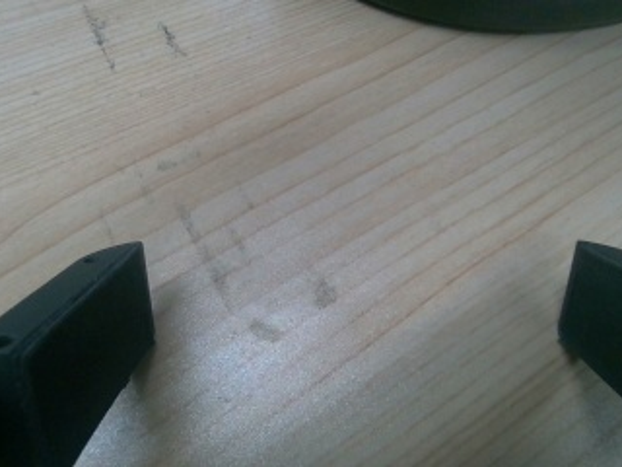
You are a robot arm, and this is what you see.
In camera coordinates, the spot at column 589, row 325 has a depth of 0.071 meters.
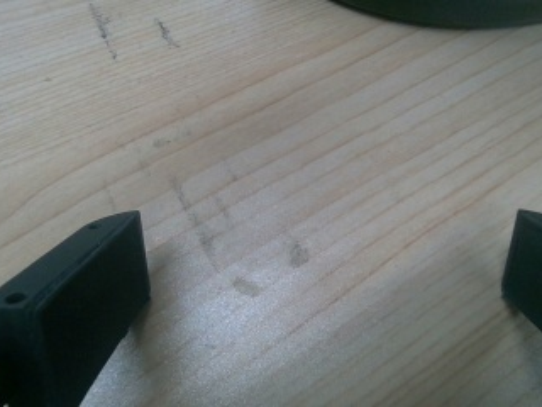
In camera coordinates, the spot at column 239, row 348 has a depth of 0.091 meters.
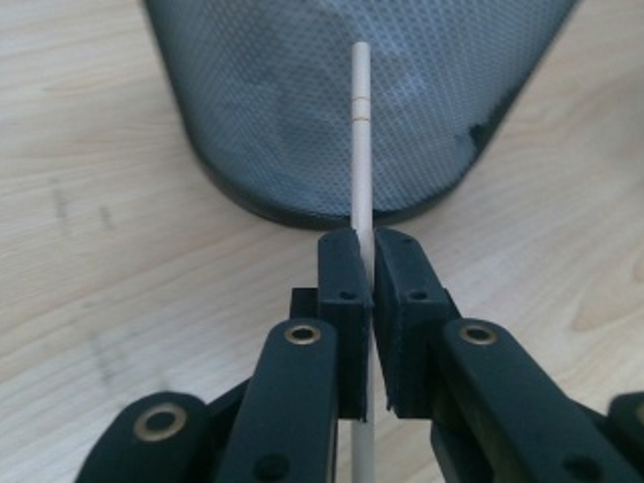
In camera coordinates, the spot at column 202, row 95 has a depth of 0.198 meters.
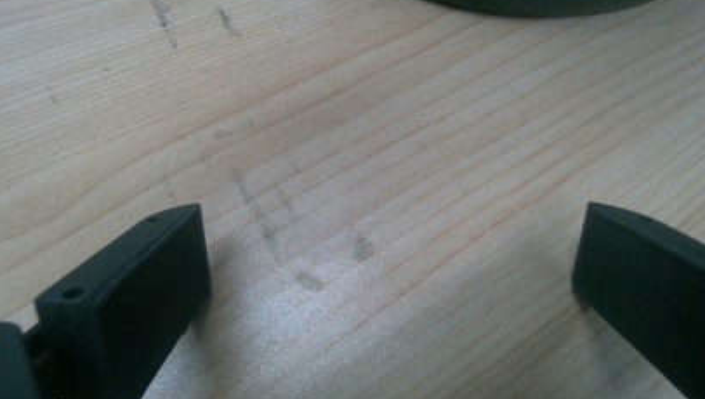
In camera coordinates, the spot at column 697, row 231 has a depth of 0.103 meters.
